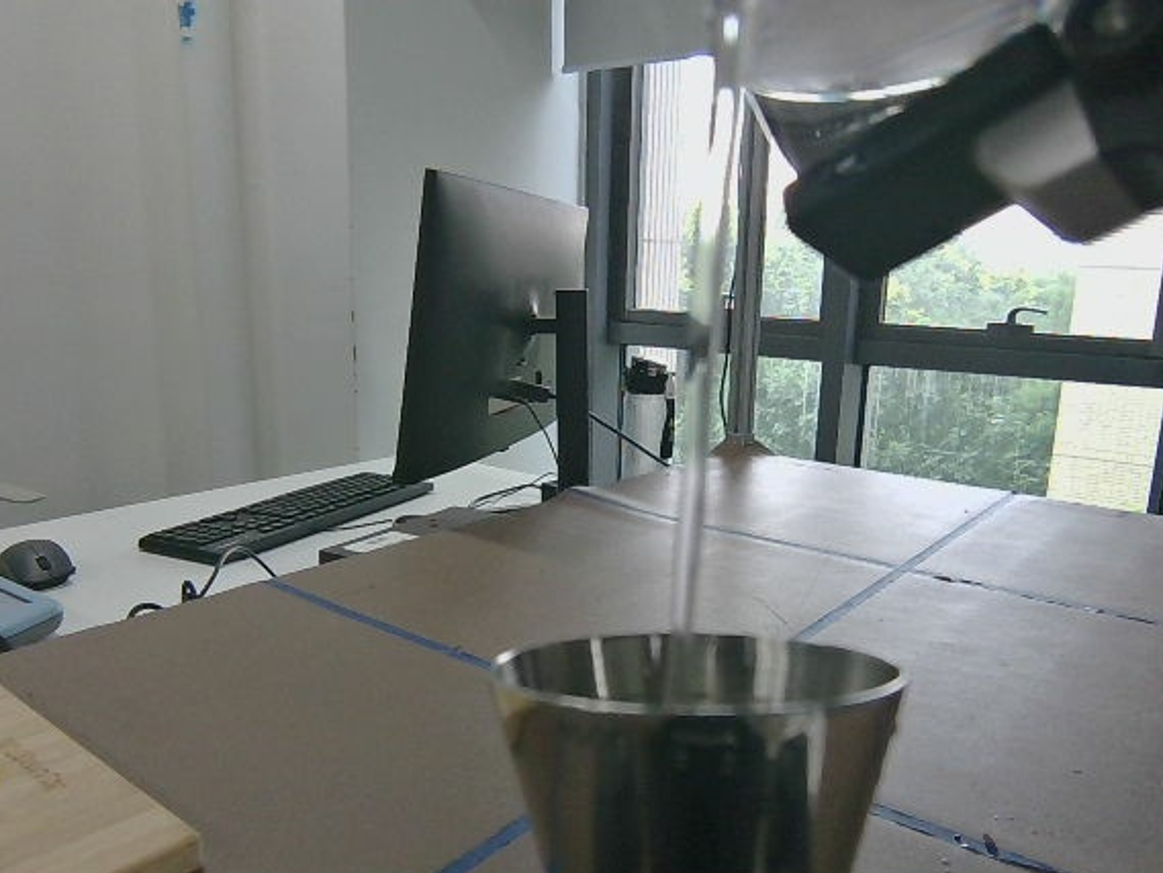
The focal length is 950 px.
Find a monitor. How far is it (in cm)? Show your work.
Position in the image: (497, 332)
Edges: (491, 451), (501, 186)
Size in the image = sqrt((501 - 491)**2 + (451 - 186)**2) = 265 px
Real size ~ 31.2 cm
Distance from the camera = focal length * real size / size in the image = 950 * 31.2 / 265 = 111.8 cm
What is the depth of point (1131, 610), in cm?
78.9
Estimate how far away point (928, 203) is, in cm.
12.8
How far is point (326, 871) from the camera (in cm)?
42.3
